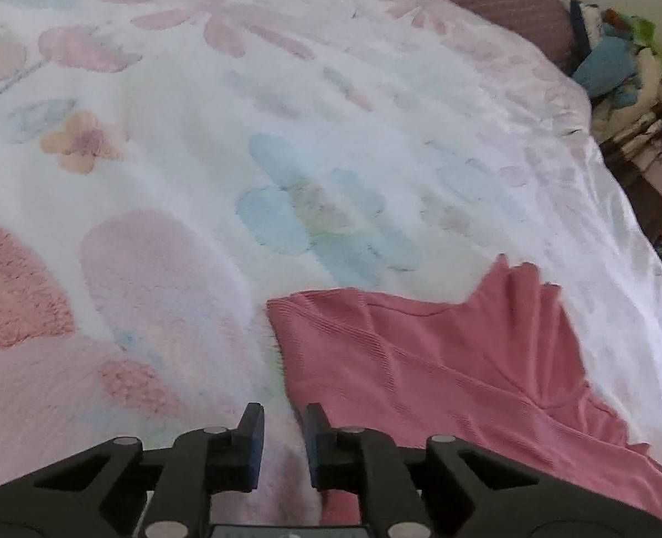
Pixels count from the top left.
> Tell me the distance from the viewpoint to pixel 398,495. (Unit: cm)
Around 7.0 cm.
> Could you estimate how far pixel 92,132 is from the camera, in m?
The depth is 0.246 m.
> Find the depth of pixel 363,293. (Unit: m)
About 0.275 m from the camera.
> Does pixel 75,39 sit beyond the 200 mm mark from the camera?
yes
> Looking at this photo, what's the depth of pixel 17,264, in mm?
Looks like 160 mm.
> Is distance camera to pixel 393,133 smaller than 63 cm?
yes
